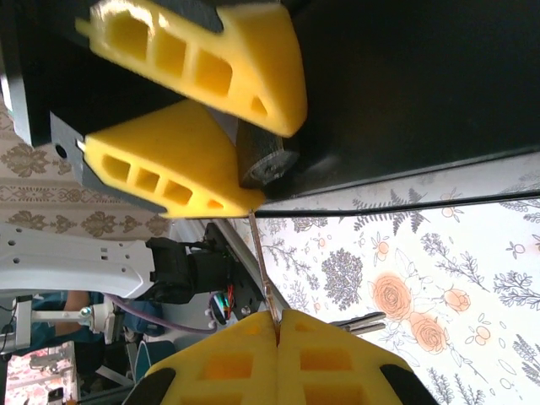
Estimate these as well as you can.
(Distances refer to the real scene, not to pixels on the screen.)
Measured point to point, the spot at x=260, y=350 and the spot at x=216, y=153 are 8 cm apart.
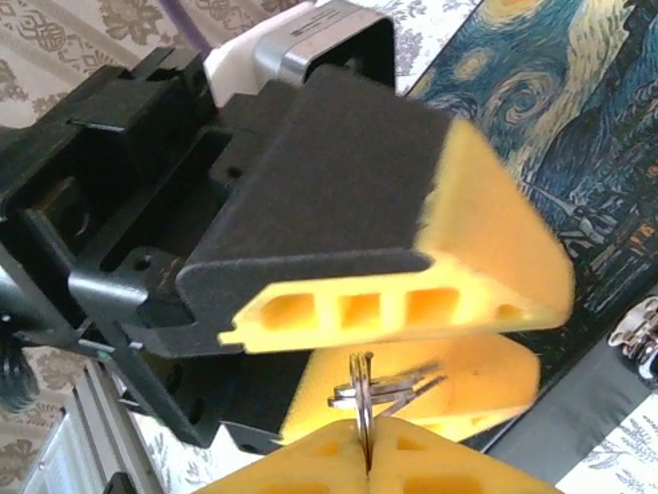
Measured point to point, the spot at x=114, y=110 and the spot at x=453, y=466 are 8 cm apart.
